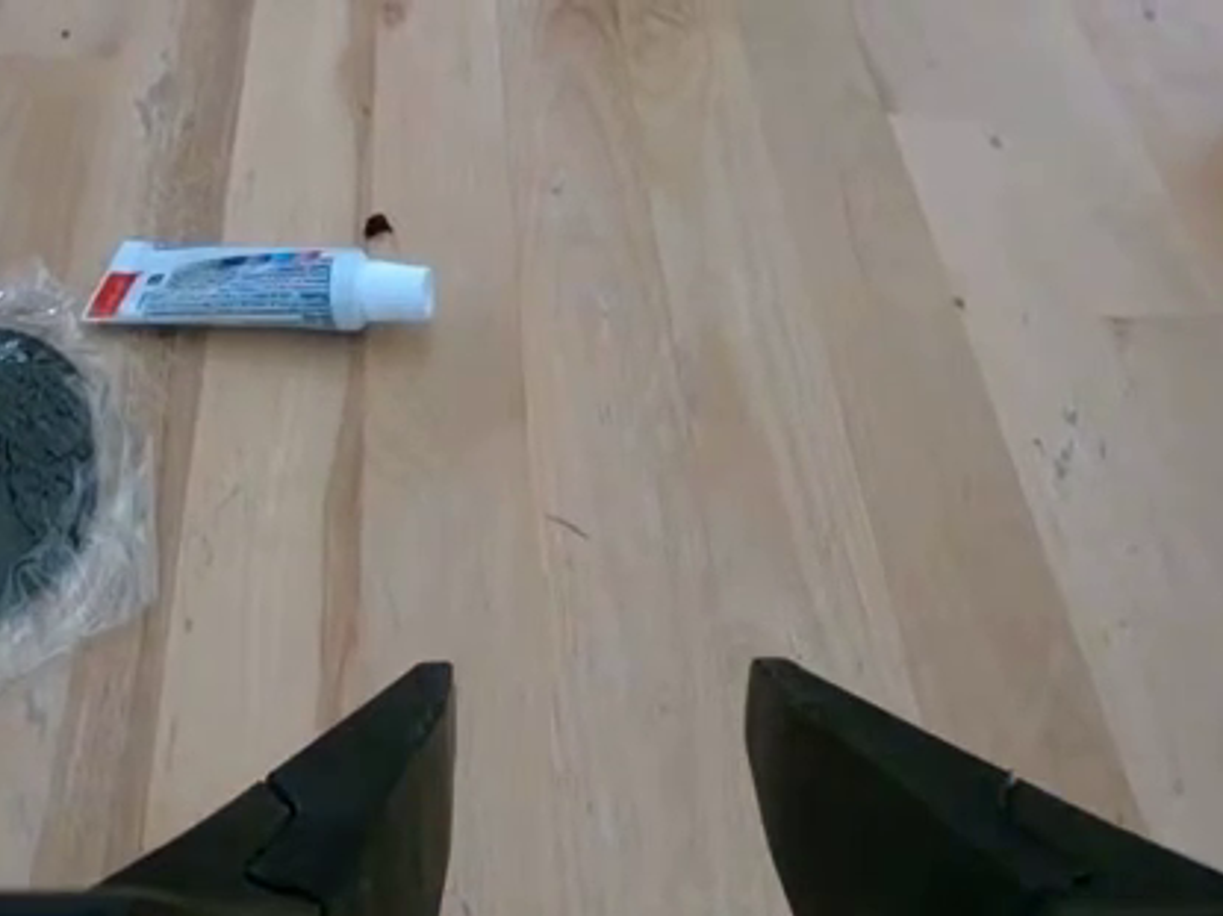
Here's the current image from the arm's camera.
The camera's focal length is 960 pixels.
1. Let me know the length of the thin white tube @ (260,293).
10.4 cm
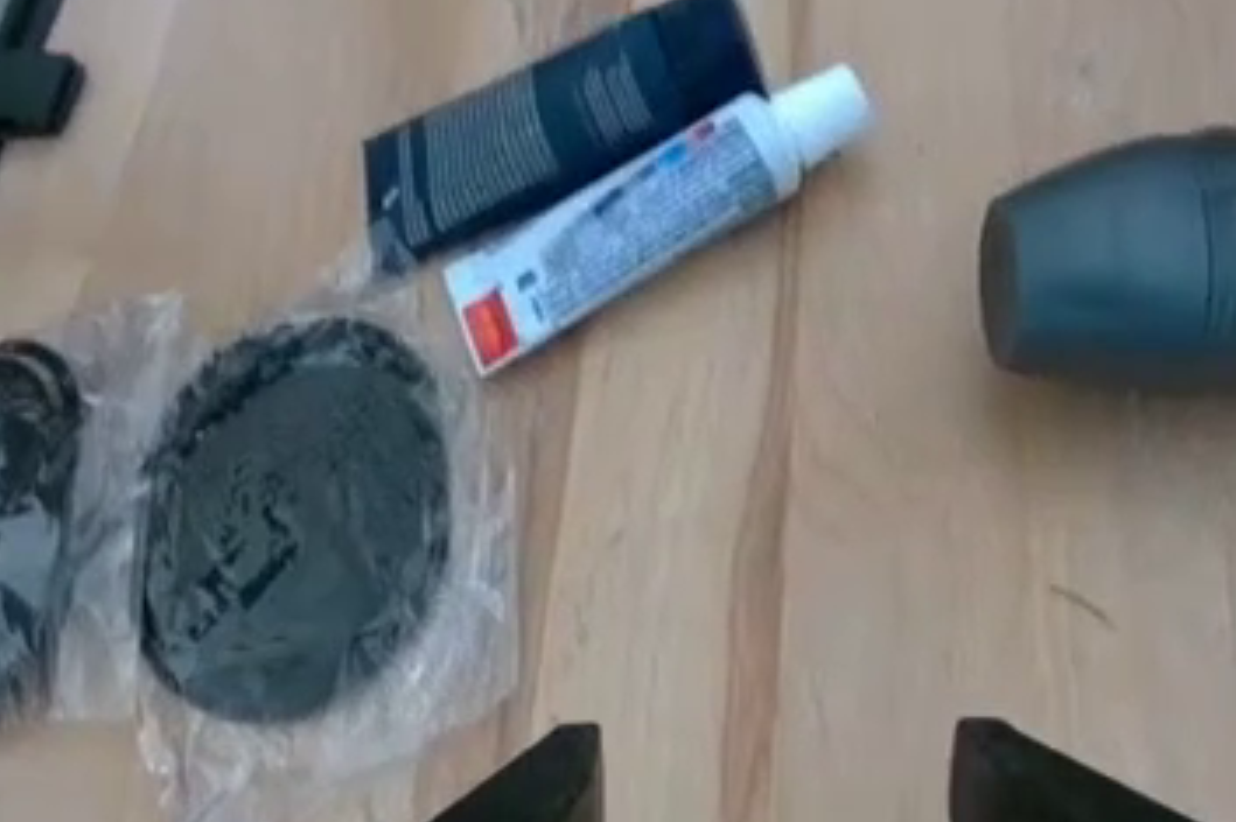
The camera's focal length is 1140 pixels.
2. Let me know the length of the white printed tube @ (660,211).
10.3 cm
